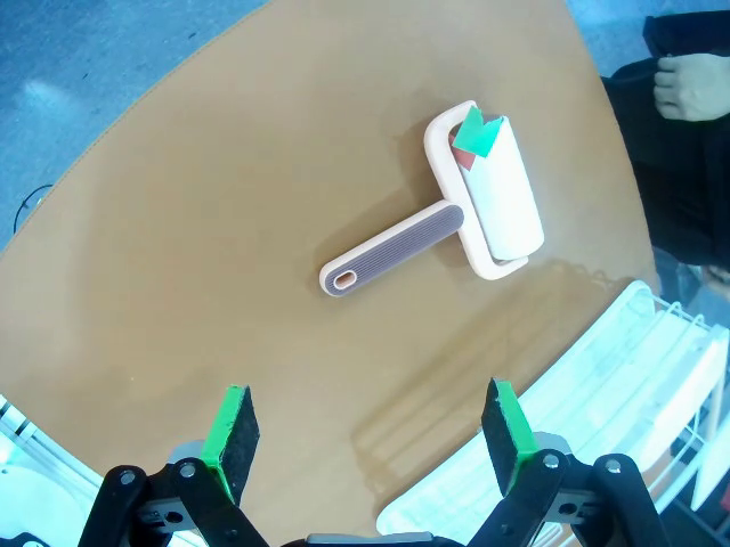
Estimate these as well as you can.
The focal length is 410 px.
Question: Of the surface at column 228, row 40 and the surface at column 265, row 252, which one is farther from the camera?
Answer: the surface at column 265, row 252

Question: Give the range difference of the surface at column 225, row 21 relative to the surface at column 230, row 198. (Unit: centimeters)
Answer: 56 cm

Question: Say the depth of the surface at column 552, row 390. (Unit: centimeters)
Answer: 43 cm

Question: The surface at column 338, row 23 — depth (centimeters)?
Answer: 25 cm

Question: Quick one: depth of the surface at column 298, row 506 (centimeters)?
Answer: 37 cm

